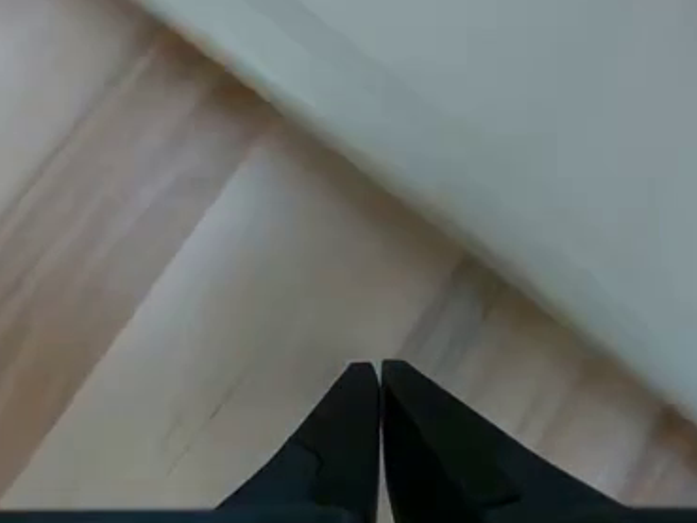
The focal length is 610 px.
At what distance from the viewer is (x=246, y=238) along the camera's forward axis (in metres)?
0.11

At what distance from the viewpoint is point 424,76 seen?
115 mm

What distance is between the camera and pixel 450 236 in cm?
11.5

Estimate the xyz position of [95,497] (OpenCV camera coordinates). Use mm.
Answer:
(-43, 40, 100)

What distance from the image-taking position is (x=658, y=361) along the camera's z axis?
4.78 inches

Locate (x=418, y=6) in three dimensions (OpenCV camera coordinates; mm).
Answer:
(13, -47, 115)

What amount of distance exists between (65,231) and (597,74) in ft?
0.34

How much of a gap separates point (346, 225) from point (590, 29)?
61mm

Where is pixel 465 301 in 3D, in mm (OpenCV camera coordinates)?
(22, 8, 115)

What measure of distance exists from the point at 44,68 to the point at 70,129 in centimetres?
1.1

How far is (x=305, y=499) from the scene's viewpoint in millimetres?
59

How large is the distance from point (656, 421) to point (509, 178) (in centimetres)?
5.6

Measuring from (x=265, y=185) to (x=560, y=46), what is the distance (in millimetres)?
62

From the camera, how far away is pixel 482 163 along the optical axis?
0.382 ft

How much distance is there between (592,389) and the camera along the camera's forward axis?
119mm

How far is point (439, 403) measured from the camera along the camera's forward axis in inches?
3.39

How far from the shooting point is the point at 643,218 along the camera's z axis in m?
0.12
